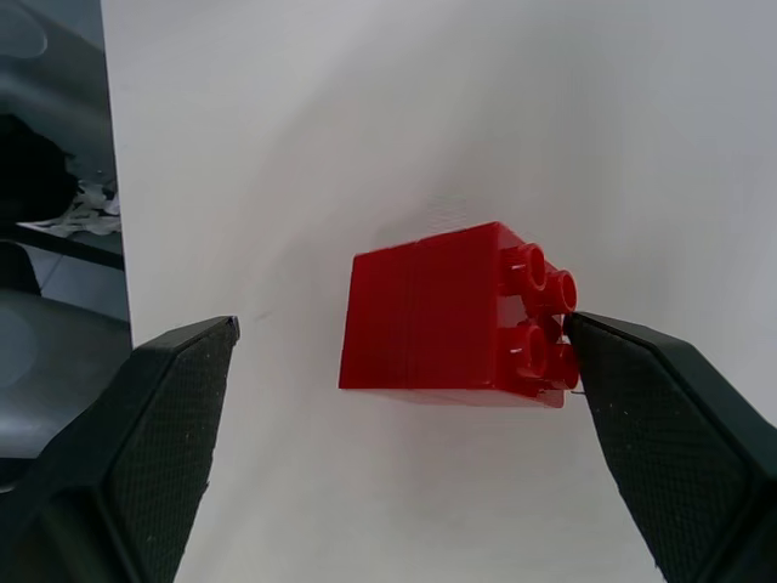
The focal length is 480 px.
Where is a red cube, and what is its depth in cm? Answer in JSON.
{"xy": [454, 321], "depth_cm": 9.6}
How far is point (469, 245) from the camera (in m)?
0.098
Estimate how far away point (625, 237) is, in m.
0.127
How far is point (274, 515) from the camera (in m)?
0.108
